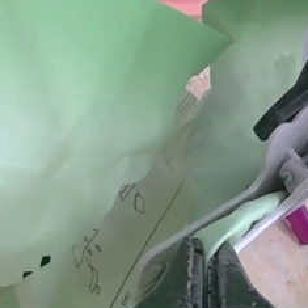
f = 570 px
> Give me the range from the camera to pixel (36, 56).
About 16.1 centimeters
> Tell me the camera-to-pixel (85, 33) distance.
About 16.7 centimeters
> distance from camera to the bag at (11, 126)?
About 16.5 centimeters
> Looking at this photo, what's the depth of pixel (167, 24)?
About 18.3 centimeters
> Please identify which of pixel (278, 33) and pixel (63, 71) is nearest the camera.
Pixel (63, 71)
